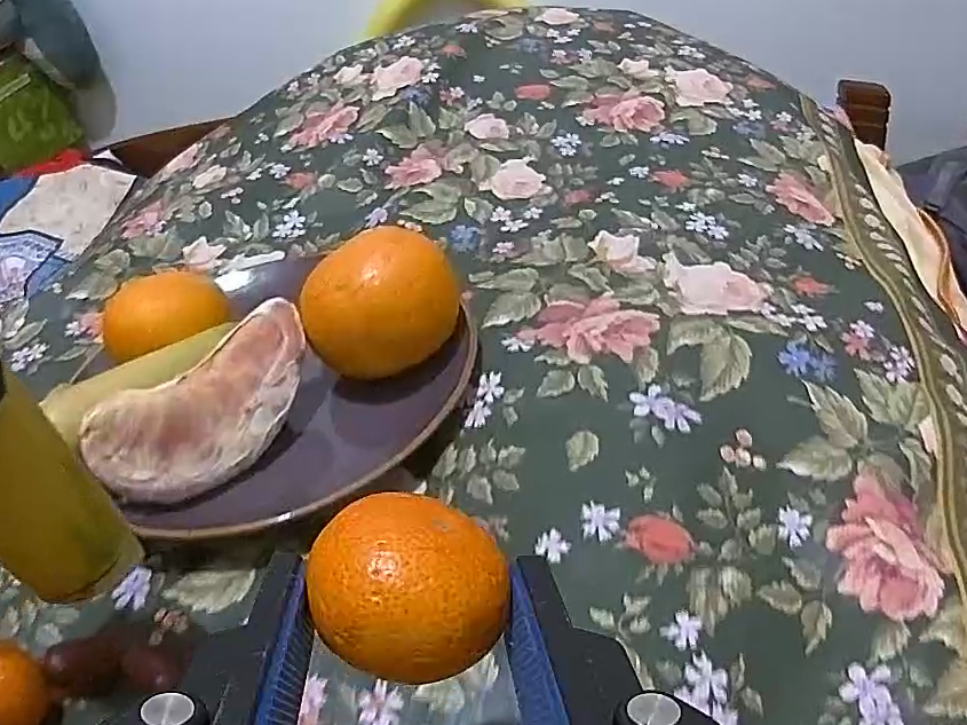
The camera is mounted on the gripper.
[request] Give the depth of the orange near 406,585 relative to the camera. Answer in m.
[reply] approx. 0.103 metres
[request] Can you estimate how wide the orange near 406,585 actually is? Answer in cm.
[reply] approx. 3.3 centimetres
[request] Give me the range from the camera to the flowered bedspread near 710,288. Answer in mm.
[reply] approx. 326 millimetres
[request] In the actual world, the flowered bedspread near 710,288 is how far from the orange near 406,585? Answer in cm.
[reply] approx. 28.3 centimetres
